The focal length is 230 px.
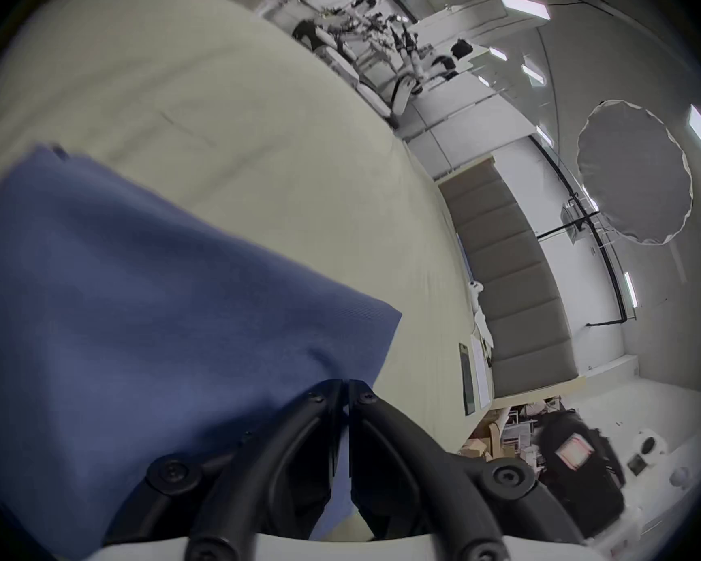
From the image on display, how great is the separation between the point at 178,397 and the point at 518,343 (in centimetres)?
98.7

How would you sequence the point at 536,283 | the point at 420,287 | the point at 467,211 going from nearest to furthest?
the point at 420,287, the point at 536,283, the point at 467,211

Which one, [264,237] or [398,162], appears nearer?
[264,237]

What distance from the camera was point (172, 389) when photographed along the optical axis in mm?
78

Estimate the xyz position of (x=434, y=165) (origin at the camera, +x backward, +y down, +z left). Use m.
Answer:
(-2.603, -1.481, -1.082)

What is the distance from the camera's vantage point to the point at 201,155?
140 millimetres

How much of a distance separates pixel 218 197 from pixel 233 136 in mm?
80

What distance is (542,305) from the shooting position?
69.0cm

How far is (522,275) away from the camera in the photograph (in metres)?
0.777

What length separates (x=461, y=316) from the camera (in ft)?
1.893

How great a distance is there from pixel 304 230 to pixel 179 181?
0.117 meters

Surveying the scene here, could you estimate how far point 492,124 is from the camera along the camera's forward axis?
2.105 m

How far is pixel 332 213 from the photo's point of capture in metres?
0.255

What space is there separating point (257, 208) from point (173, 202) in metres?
0.070

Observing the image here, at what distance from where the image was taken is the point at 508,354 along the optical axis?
0.731m

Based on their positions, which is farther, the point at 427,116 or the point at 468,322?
the point at 427,116

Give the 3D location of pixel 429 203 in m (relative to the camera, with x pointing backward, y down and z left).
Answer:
(-0.767, -0.277, -0.284)

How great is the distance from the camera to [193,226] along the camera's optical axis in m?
0.107

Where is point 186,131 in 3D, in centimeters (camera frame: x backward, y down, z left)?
(-13.1, -12.3, 13.4)

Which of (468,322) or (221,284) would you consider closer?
(221,284)

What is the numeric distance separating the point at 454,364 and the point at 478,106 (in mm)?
3587

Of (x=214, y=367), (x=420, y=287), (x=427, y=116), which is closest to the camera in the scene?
(x=214, y=367)

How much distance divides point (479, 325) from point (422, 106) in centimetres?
389.7
